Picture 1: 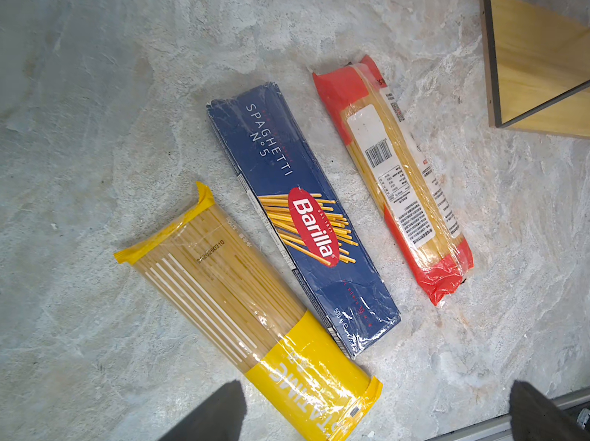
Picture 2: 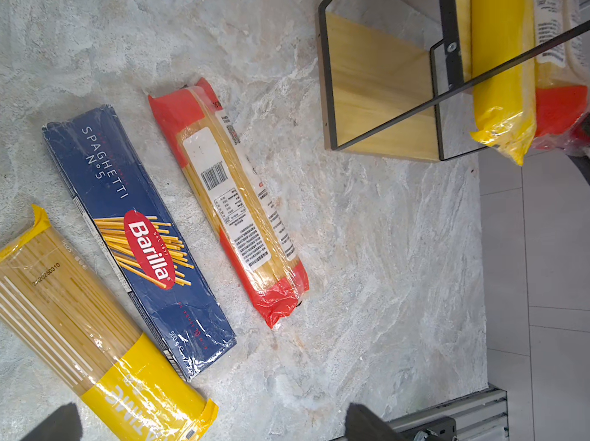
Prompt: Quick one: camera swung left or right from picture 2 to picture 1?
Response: left

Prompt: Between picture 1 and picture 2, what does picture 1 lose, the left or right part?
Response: right

